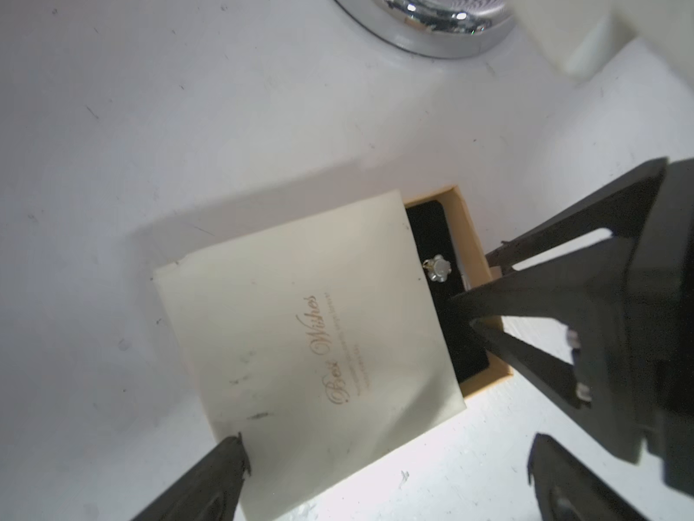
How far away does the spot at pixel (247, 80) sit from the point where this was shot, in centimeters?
Somewhere near 14.9 centimetres.

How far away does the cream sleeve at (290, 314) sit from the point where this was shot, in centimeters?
Somewhere near 10.8 centimetres.

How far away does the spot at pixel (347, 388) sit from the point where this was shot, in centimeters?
Somewhere near 11.0 centimetres.

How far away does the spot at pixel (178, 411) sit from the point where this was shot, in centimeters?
Somewhere near 13.1 centimetres.

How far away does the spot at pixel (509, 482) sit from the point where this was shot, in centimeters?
Somewhere near 16.7 centimetres.

